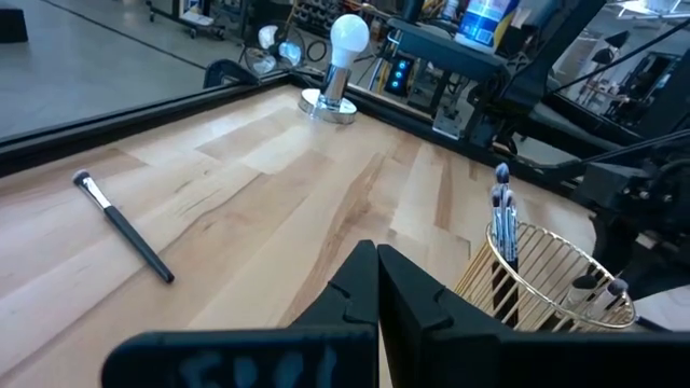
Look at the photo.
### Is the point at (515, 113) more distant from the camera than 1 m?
no

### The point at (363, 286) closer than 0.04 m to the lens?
no

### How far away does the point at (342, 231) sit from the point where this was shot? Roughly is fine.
0.32 m

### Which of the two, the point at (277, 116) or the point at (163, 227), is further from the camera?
the point at (277, 116)

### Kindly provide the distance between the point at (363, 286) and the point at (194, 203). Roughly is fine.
0.25 m

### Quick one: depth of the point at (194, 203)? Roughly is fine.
0.29 m

